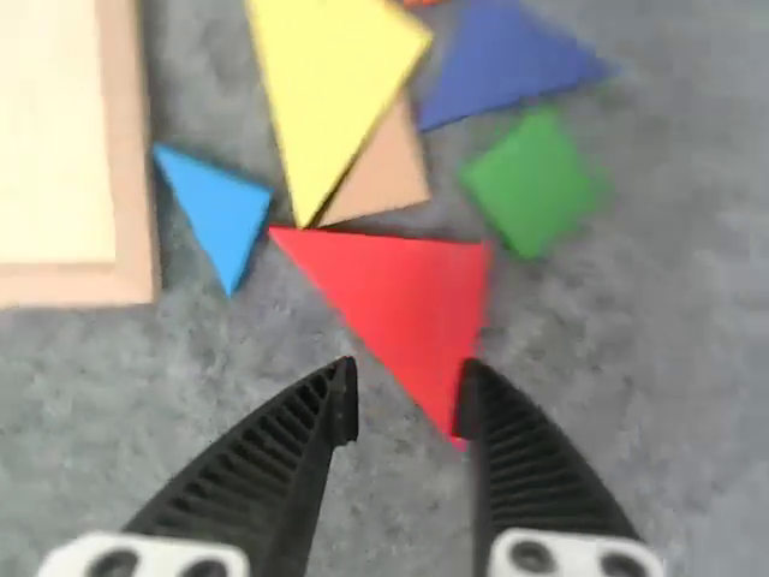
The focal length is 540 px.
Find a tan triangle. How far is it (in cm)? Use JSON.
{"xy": [386, 179], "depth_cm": 17.8}
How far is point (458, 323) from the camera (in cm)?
18.7
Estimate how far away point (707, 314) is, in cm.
20.1
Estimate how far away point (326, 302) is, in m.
0.186
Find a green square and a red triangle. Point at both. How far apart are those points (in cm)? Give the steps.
Green square: pixel (532, 185), depth: about 18.0 cm
Red triangle: pixel (410, 295), depth: about 18.4 cm
Offset across the image: about 5.4 cm
Depth offset = 18.4 - 18.0 = 0.4 cm
Straight-line distance = sqrt(offset across the image^2 + depth offset^2) = sqrt(5.4^2 + 0.4^2) = 5.4 cm
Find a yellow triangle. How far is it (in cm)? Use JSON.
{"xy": [338, 59], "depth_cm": 17.0}
